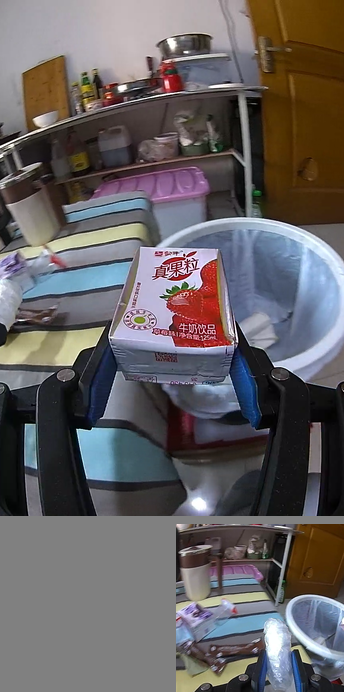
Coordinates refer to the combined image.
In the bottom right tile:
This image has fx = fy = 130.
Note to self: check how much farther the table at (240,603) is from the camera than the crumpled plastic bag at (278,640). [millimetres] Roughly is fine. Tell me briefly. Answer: 200 mm farther.
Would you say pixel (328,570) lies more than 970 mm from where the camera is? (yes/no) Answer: Yes
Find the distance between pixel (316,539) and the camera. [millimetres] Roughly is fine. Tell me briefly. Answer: 1010 mm or so.
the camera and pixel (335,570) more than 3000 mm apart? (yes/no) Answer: No
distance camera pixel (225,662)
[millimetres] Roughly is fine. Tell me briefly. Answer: Roughly 171 mm from the viewpoint.
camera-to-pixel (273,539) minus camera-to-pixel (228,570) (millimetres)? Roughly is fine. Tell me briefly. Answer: It's 163 mm deeper.
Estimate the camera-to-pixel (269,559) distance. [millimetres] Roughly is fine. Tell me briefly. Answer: Looks like 1211 mm.
